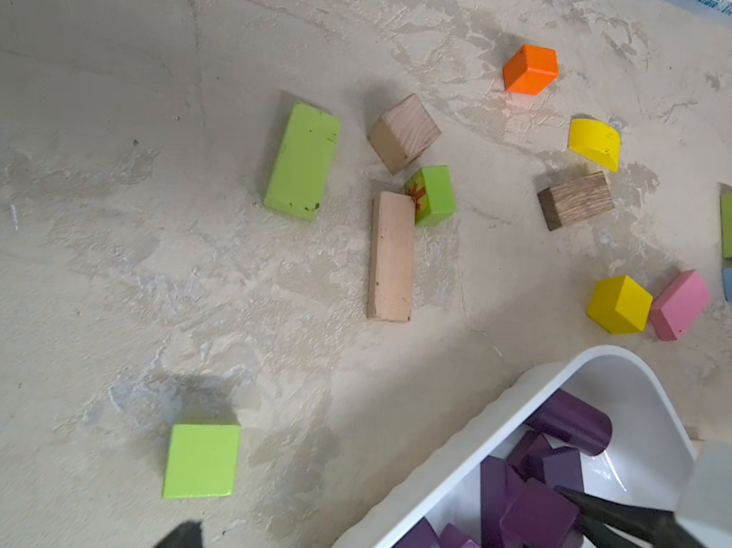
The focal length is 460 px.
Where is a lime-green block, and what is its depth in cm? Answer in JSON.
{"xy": [295, 190], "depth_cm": 25.8}
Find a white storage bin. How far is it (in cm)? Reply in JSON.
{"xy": [642, 469], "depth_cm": 32.1}
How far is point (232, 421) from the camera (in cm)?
24.0
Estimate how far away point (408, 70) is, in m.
0.317
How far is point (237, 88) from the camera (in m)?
0.267
